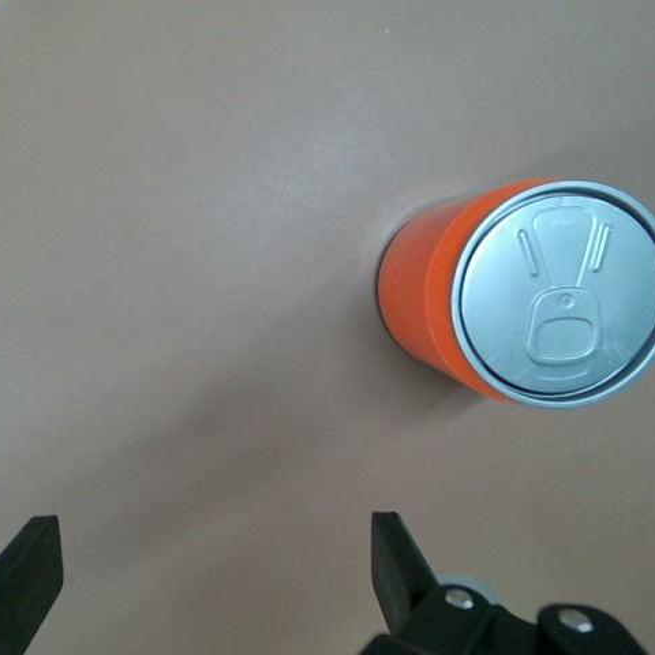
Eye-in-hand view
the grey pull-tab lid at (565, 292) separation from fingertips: 329 mm
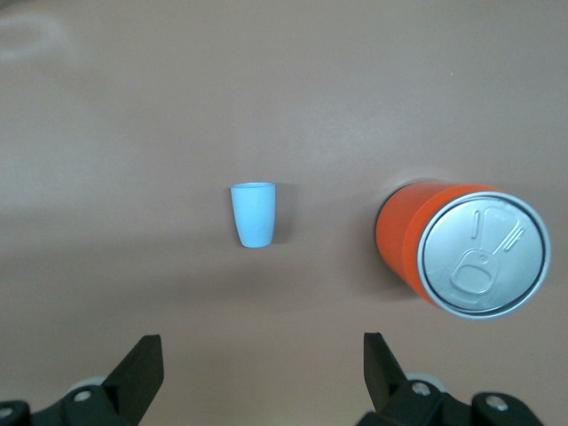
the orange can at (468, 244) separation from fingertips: 354 mm
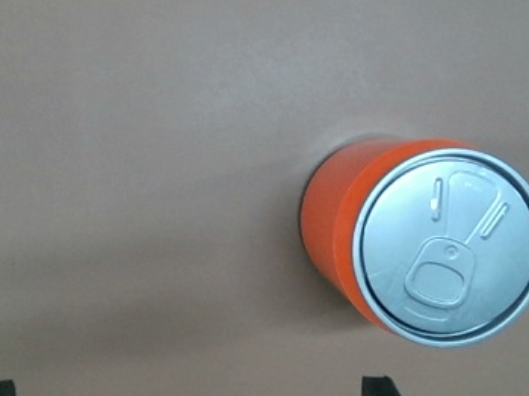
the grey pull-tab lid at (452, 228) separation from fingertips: 365 mm
